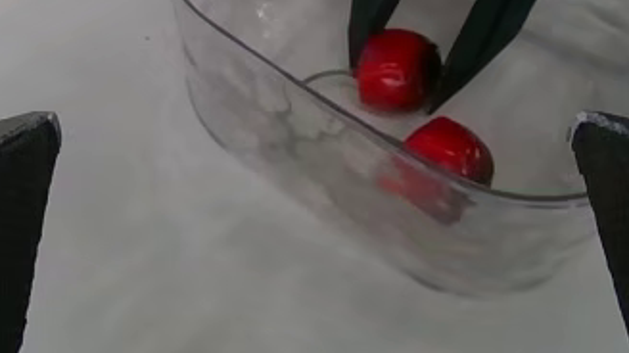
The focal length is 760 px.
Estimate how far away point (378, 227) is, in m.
0.24
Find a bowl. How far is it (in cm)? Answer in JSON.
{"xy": [622, 37], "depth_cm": 28.8}
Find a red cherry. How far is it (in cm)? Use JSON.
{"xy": [396, 71], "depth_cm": 25.0}
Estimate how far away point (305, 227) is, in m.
0.24
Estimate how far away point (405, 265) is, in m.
0.23
